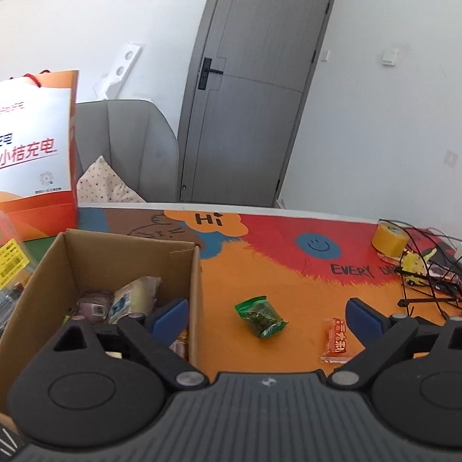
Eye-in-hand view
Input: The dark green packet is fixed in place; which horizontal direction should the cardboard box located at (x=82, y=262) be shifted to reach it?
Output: right
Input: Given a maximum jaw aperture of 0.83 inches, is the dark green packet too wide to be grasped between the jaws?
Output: Yes
